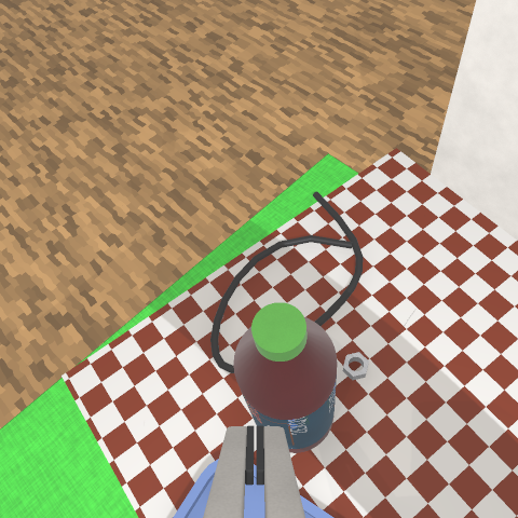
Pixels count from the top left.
[request] Does point 122,507 appear on the left or right relative to the tool tip? Reply in plain English.
[reply] With the gripper as reference, point 122,507 sits to the left.
[request] how much the gripper must go left-right, up-down and front-back for touching point 426,207? Reply in plain English.
[reply] The move that takes the tool tip to point 426,207, in its own frame, is 0.170 m to the right, 0.062 m up and 0.359 m forward.
[request] Give the straight-line distance between the bottle and the tool tip. Reply in plain English.
[reply] The bottle is located 0.128 m from the end effector's fingertips.
[request] Is the separation between the nut and the tool tip below 0.2 m? Answer yes or no.
[reply] No.
[request] Is point 122,507 beyond where the jaws end up after a 0.1 m advance along their pointing direction? Answer yes or no.
[reply] Yes.
[request] To get point 122,507 straight ahead of the gripper, up or down in its camera view? Reply in plain English.
[reply] As shown by the wrist cam, the gripper reaches point 122,507 in aim by moving down.
